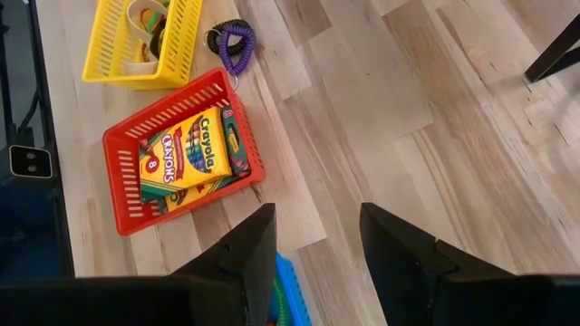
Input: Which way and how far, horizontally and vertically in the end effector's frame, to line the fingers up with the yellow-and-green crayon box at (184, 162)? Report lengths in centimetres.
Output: Left by 11.8 centimetres, down by 4.3 centimetres
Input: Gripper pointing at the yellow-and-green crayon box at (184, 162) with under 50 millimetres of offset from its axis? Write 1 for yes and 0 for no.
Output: 0
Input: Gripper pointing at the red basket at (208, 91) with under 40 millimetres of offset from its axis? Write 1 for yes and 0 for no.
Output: 0
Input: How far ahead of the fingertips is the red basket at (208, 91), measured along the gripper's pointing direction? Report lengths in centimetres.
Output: 20.0 centimetres
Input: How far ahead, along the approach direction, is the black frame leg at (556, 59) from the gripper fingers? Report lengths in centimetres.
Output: 11.3 centimetres
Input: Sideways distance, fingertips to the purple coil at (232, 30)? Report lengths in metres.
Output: Left by 0.080 metres
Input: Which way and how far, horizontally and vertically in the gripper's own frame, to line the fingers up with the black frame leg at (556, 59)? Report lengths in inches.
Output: Right by 6.5 inches, up by 2.1 inches
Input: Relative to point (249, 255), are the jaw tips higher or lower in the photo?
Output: Higher
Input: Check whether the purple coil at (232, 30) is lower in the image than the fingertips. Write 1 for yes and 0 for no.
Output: 0
